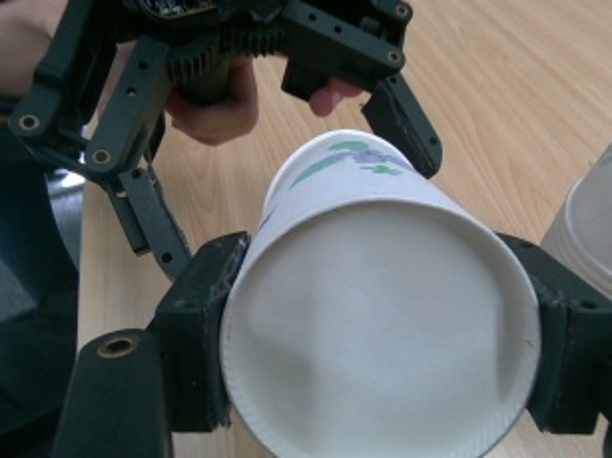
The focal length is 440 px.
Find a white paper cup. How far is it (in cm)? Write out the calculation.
Pixel: (381, 337)
Edge pixels: (268, 446), (468, 213)
Size in the image = √((468 − 268)² + (446 − 213)²) = 307 px
Real size ≈ 5.4 cm
Distance = focal length × real size / size in the image = 440 × 5.4 / 307 = 7.7 cm
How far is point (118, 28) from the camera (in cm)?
15.7
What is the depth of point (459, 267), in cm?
7.5
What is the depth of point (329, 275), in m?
0.075
